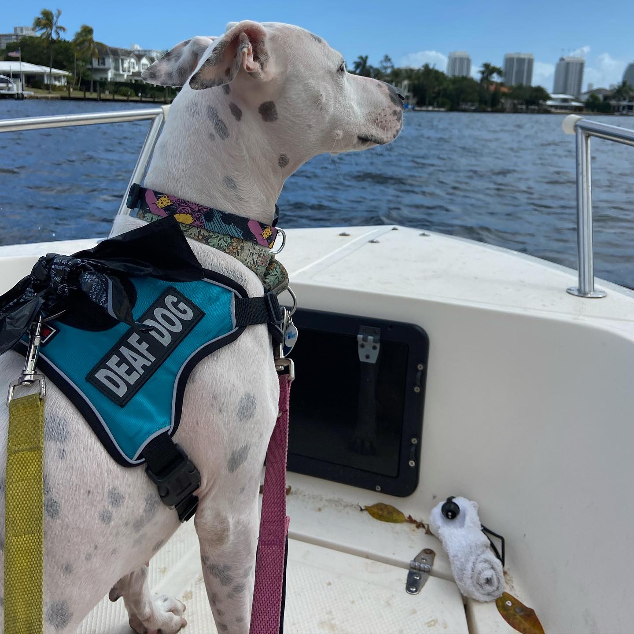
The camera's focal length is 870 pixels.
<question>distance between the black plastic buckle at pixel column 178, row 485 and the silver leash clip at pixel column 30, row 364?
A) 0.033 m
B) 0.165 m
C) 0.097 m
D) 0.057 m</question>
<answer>B</answer>
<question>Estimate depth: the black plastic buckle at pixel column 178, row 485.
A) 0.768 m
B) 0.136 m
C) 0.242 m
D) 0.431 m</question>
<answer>A</answer>
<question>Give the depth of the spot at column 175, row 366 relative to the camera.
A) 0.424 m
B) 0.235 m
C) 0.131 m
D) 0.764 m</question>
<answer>D</answer>
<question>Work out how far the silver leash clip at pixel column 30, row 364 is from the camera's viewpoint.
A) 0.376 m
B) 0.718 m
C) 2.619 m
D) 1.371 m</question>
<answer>B</answer>
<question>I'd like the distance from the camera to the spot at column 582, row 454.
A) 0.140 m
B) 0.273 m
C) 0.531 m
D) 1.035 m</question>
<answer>D</answer>
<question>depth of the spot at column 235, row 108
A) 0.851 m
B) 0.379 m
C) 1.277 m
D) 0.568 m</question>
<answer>A</answer>
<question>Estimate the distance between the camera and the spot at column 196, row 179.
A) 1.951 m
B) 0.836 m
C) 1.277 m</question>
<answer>B</answer>
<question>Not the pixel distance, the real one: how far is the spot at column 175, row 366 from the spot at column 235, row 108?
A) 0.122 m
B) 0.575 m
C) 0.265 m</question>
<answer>C</answer>
